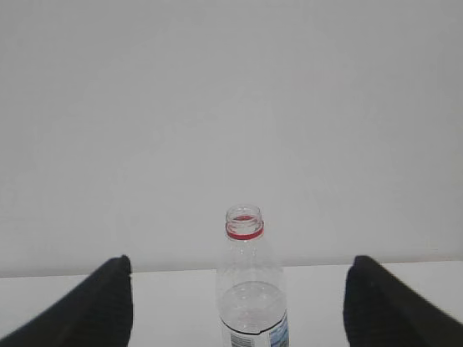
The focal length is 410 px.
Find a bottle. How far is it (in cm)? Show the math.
Position in the image: (251, 297)
Edges: (217, 306), (286, 301)
Apparent span = sqrt((286 - 217)^2 + (306 - 301)^2) = 69 px
Physical span ≈ 6.1 cm
Distance from the camera = focal length * physical span / apparent span = 410 * 6.1 / 69 = 36.2 cm
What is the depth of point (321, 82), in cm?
49.3
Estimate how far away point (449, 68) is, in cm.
47.9
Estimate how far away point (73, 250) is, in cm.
63.5
